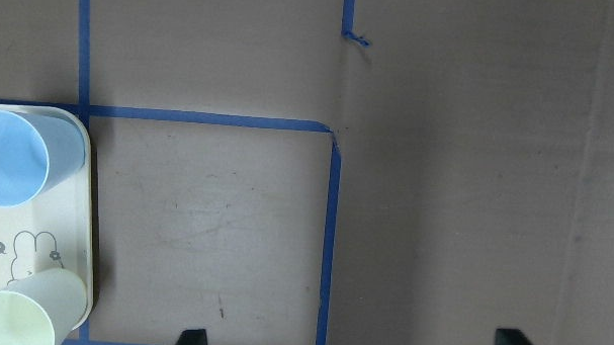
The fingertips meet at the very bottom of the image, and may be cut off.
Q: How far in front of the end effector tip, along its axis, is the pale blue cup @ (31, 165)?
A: 0.284 metres.
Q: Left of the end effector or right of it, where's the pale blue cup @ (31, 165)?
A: Left.
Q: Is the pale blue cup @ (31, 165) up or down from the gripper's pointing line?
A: Up.
